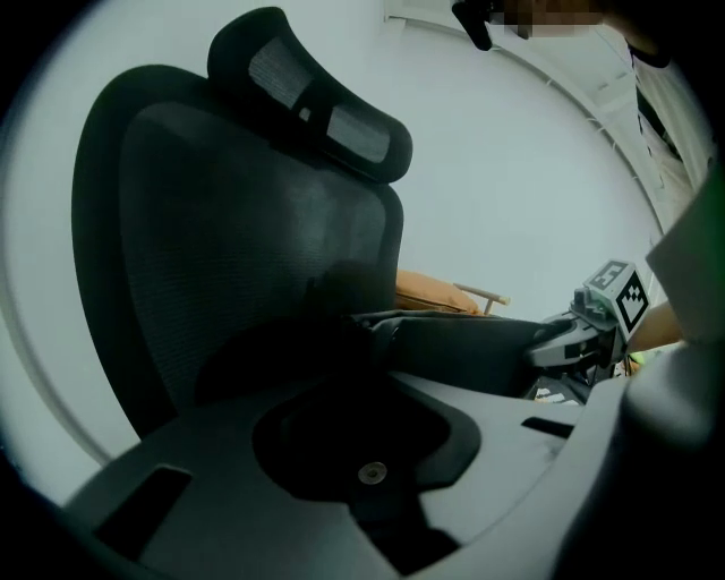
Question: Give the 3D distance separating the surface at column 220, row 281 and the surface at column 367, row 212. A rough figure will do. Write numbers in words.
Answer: Twenty-eight centimetres

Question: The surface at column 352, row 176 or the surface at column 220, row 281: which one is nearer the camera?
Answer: The surface at column 220, row 281

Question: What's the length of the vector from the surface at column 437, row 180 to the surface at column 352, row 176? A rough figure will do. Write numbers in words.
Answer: Eighty-four centimetres

